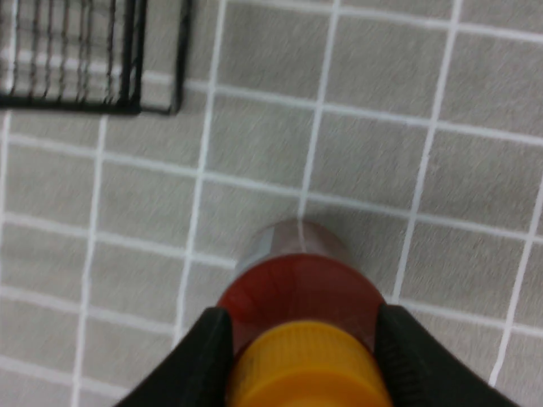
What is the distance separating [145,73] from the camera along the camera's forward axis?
9.35 inches

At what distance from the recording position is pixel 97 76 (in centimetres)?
24.3

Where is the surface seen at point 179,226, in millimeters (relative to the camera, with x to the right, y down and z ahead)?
(-44, 11, 245)

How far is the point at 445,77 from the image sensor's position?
0.212 meters

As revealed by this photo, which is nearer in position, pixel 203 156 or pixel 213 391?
pixel 213 391

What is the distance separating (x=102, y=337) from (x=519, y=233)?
0.204 meters

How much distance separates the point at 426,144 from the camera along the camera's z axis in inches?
8.55

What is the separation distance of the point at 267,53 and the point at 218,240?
0.289ft

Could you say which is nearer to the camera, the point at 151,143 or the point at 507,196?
the point at 507,196

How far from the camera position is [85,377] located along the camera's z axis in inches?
10.63

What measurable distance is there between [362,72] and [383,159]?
0.038 m

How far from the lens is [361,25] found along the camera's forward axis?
21.5cm

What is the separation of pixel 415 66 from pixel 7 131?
7.68 inches

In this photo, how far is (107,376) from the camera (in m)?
0.267

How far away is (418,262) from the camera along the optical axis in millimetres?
225

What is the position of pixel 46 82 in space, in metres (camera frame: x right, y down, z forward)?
(-0.106, -0.058, 0.249)

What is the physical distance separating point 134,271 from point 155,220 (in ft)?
0.093

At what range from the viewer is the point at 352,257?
0.230m

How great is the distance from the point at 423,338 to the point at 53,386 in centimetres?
24.1

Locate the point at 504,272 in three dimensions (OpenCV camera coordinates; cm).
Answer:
(10.0, 3.0, 21.9)

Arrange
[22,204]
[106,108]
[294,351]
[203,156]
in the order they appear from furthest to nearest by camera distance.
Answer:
[22,204] > [203,156] > [106,108] > [294,351]

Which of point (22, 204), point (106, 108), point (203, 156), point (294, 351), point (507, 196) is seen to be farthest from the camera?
point (22, 204)
